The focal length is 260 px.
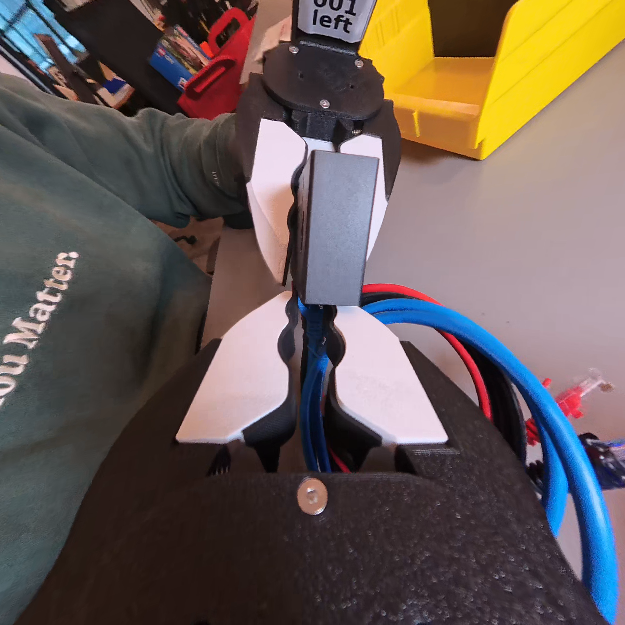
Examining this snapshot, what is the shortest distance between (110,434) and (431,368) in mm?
235

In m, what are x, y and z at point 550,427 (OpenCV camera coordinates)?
(0.084, 0.041, 0.093)

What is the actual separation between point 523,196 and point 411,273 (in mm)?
102

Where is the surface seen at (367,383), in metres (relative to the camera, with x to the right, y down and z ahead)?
(0.016, 0.021, 0.078)

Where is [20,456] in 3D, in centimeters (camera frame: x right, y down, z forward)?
(-18.1, 8.9, 16.2)

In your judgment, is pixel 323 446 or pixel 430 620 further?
pixel 323 446

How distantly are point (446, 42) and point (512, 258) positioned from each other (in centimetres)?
32.2

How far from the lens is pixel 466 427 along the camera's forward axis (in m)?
0.07

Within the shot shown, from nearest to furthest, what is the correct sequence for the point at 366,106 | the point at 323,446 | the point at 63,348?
the point at 323,446
the point at 366,106
the point at 63,348

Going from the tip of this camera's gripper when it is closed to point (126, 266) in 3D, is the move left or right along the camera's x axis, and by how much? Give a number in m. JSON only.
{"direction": "left", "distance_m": 0.189}

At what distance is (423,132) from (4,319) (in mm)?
370

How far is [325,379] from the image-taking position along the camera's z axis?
0.644ft

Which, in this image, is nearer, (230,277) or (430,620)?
(430,620)

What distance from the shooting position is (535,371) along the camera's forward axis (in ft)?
0.50

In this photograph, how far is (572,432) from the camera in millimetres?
90

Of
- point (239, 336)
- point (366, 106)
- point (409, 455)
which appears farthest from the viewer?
point (366, 106)

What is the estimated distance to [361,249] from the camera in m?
0.10

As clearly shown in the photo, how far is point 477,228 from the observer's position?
20.9 centimetres

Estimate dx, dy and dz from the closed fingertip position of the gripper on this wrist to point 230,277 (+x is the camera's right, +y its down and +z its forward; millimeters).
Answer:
(-98, -34, 170)

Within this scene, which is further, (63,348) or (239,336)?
(63,348)

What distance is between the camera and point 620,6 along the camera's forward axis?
19.8 centimetres

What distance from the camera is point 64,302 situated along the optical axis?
21.4 cm

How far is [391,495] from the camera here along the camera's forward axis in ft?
0.16

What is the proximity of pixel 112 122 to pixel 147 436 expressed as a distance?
0.40 metres

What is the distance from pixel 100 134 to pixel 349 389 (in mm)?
401

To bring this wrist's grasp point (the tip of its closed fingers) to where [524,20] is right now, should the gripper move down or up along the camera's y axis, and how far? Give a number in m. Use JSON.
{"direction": "up", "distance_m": 0.168}

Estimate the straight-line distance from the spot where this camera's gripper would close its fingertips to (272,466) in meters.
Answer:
0.13
